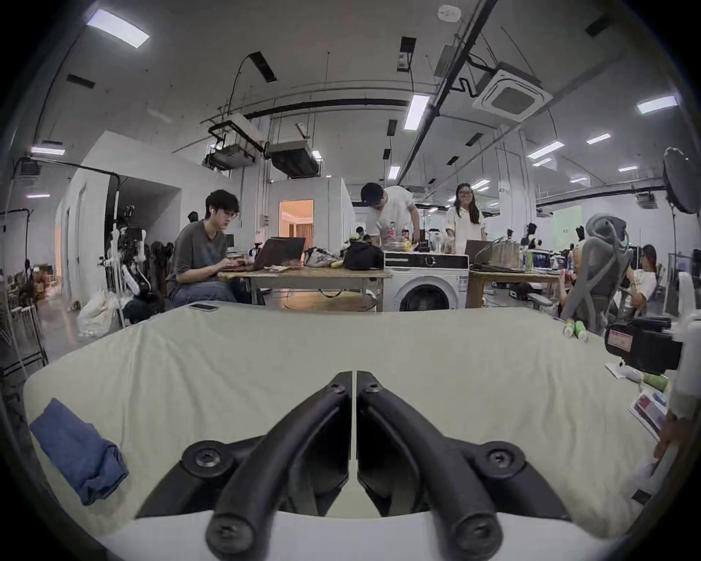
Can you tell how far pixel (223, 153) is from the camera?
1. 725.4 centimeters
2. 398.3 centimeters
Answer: 2
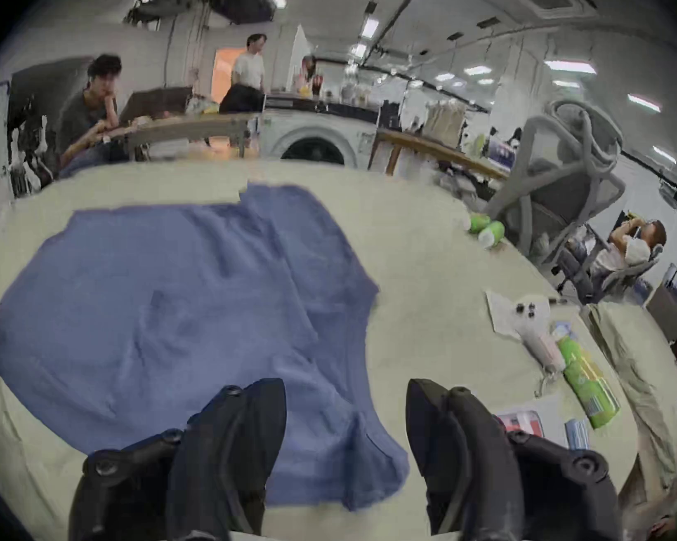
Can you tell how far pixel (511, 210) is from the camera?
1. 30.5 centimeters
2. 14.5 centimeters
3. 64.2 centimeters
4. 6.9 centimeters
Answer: 3
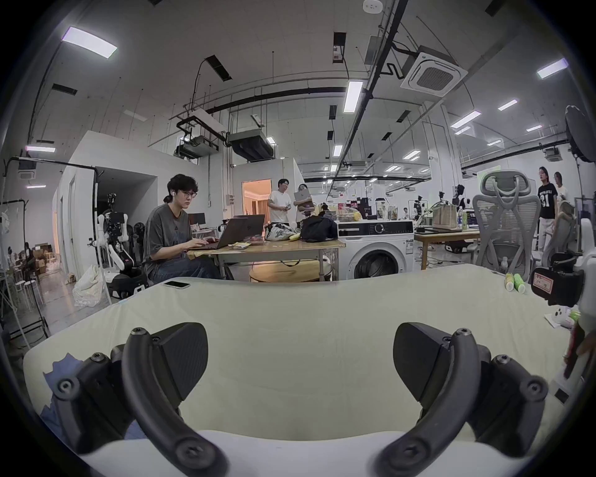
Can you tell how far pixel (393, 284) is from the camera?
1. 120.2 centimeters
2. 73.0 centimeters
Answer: 2
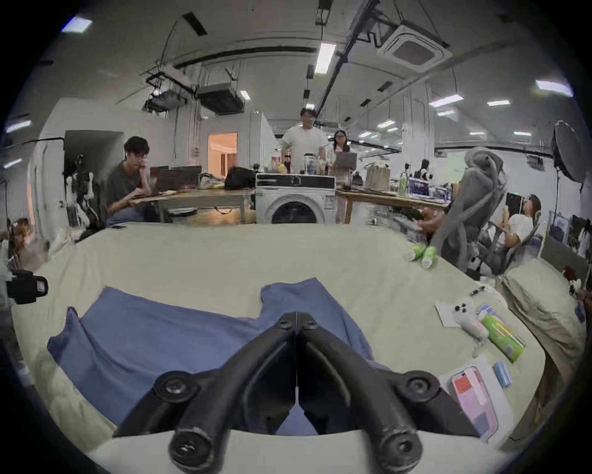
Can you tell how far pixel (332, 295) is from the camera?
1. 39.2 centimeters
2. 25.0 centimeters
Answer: 1
